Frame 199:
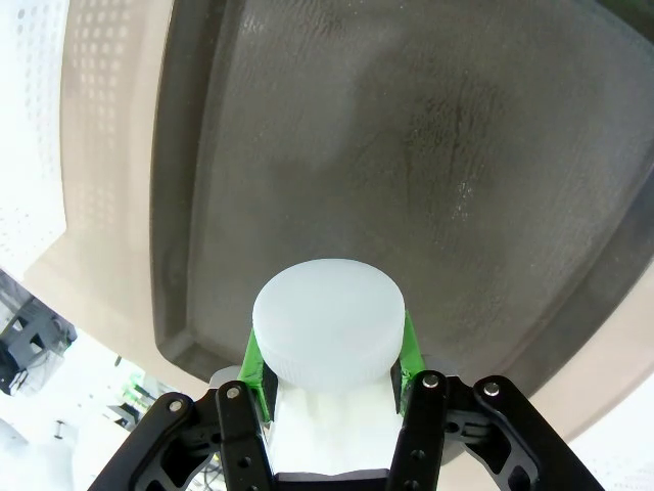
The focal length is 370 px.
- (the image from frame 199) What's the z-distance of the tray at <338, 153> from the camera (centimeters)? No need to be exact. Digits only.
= 20
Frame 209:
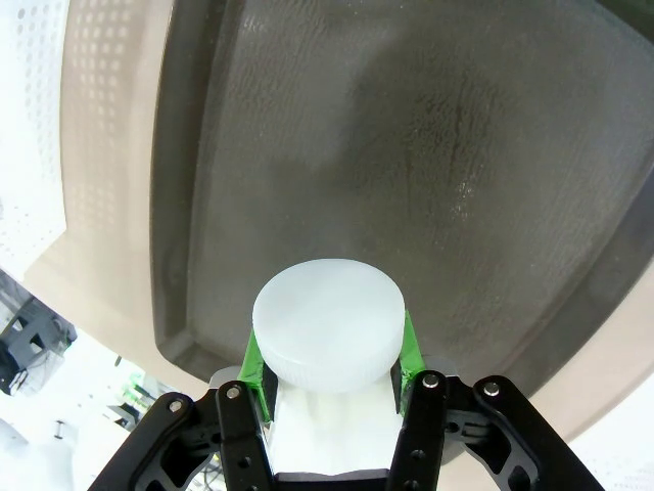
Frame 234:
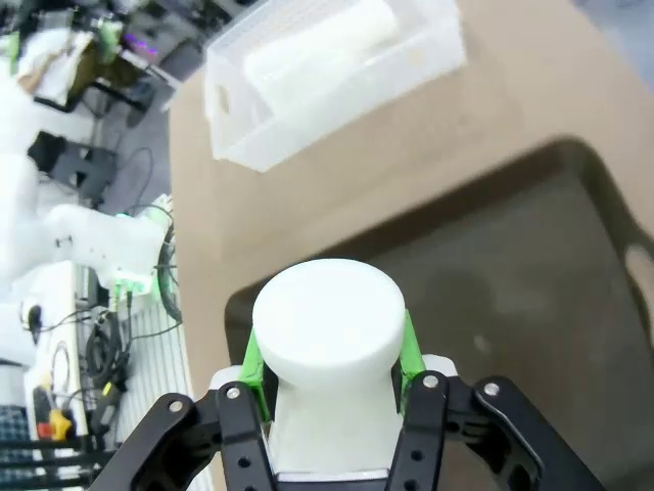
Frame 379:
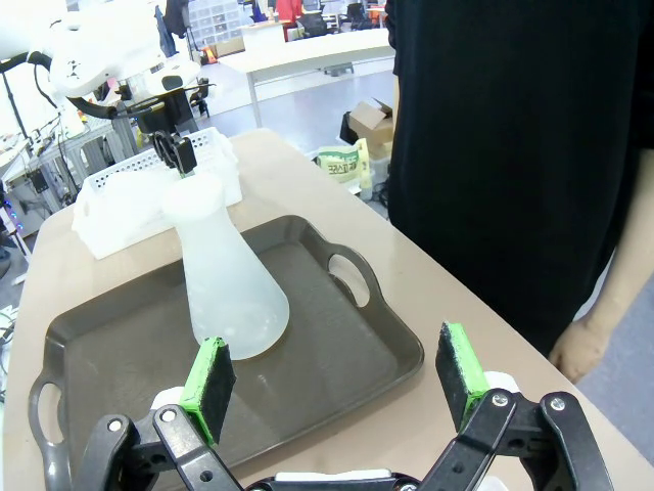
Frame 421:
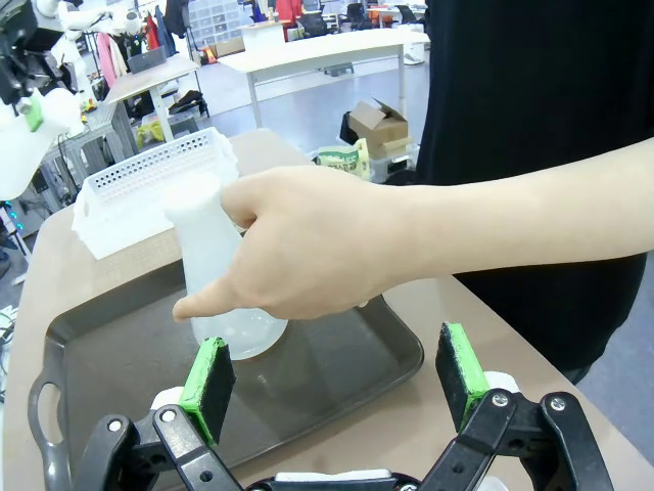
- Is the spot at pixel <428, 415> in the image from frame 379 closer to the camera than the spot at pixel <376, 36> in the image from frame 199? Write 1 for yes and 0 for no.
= 0
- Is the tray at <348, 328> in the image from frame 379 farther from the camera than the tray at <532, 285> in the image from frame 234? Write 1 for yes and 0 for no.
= 1
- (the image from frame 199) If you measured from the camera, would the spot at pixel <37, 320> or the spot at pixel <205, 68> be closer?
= spot at pixel <205, 68>
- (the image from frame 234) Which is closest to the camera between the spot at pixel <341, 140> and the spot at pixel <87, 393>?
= spot at pixel <341, 140>
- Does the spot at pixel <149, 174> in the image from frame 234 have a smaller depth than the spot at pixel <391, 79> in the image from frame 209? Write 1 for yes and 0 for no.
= 0
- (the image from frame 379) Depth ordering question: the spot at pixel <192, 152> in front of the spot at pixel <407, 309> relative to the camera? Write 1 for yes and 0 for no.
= 0
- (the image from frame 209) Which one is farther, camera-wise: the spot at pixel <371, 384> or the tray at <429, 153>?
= tray at <429, 153>
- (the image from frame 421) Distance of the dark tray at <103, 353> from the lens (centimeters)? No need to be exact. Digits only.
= 38
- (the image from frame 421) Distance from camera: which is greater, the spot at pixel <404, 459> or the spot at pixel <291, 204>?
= spot at pixel <404, 459>
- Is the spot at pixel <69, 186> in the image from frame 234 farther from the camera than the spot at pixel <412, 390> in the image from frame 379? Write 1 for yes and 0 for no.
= 1
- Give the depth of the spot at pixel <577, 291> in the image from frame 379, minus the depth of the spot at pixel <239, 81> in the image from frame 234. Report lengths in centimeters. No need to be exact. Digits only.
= -7
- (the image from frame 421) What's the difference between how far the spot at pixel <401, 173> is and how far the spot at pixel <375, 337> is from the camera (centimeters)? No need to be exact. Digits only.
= 175
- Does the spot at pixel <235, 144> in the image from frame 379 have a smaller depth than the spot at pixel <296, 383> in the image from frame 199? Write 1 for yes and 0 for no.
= 0
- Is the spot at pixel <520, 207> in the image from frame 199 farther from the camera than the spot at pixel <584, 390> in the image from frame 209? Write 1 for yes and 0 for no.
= 0
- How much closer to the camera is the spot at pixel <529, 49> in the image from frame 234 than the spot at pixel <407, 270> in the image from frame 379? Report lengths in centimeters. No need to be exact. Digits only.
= 13
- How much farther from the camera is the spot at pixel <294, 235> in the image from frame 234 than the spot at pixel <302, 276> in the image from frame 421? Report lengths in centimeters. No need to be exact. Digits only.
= 21
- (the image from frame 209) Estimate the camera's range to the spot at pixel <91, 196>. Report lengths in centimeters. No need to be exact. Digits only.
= 27
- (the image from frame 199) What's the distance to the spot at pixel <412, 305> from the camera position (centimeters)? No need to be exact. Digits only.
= 24
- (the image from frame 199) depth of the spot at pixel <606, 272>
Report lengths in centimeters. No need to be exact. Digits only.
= 18
